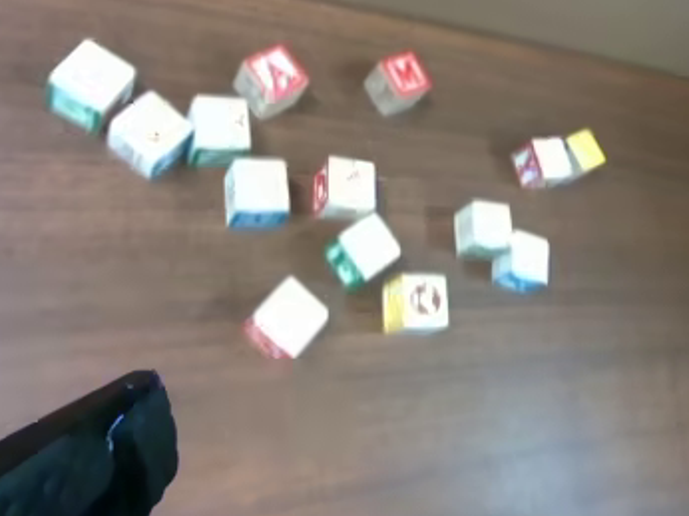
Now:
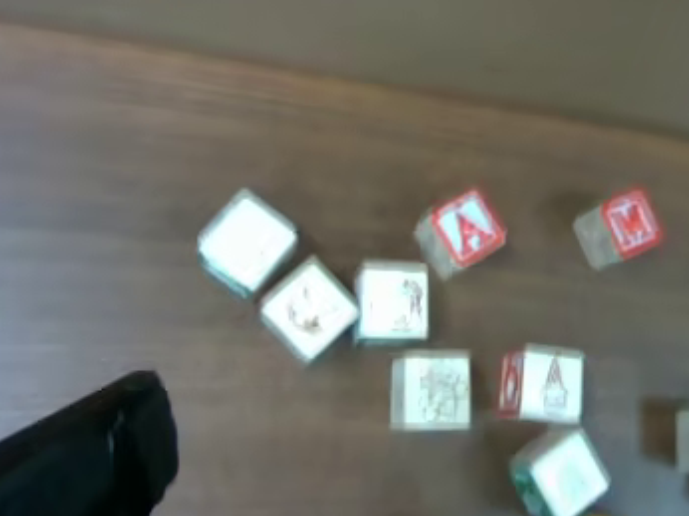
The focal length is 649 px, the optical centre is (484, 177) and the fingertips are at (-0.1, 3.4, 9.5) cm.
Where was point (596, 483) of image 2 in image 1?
[391, 249]
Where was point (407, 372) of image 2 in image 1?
[236, 173]
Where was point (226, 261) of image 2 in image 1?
[75, 87]
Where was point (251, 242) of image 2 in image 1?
[99, 67]
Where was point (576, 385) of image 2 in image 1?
[371, 182]
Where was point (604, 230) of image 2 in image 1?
[386, 79]
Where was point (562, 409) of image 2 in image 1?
[361, 198]
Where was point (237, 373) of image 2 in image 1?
[89, 186]
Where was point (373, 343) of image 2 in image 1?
[206, 155]
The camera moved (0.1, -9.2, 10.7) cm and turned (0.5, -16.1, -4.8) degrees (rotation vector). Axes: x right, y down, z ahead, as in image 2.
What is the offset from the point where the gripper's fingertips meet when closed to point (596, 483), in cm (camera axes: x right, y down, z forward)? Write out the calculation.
In image 1: (391, 249)
Lens distortion: small
With the camera's turn undone = (391, 249) rotated by (-0.5, 16.1, 4.8) degrees = (568, 254)
Shift in y = 254 - 483 = -229 px
Pixels from centre = 254 - 177 = 77 px
Depth = (focal length * move down - pixels from centre * move ahead) / shift = (649 * (-9.2) - 77 * 10.7) / (-229) = (-5970.8 - 823.9) / (-229) = -6794.7 / (-229) = 29.7 cm
Right of the camera = (x - centre x) * depth / focal length = (596 - 484) * 29.7 / 649 = 5.1 cm
Down from the camera = (y - centre y) * depth / focal length = (483 - 177) * 29.7 / 649 = 14.0 cm
Offset = (right, down, depth) - fingertips = (5.1, 14.0, 29.7) - (-0.1, 3.4, 9.5) = (5.2, 10.6, 20.2) cm
Between the fingers? no
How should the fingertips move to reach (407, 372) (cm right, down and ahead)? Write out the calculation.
In image 1: (236, 173)
Lens distortion: small
With the camera's turn undone = (236, 173) rotated by (-0.5, 16.1, 4.8) degrees = (430, 167)
Shift in y = 167 - 372 = -205 px
Pixels from centre = 167 - 177 = -10 px
Depth = (focal length * move down - pixels from centre * move ahead) / shift = (649 * (-9.2) - (-10) * 10.7) / (-205) = (-5970.8 - (-107)) / (-205) = -5863.8 / (-205) = 28.6 cm
Right of the camera = (x - centre x) * depth / focal length = (407 - 484) * 28.6 / 649 = -3.4 cm
Down from the camera = (y - centre y) * depth / focal length = (372 - 177) * 28.6 / 649 = 8.6 cm
Offset = (right, down, depth) - fingertips = (-3.4, 8.6, 28.6) - (-0.1, 3.4, 9.5) = (-3.3, 5.2, 19.1) cm
Between the fingers? no
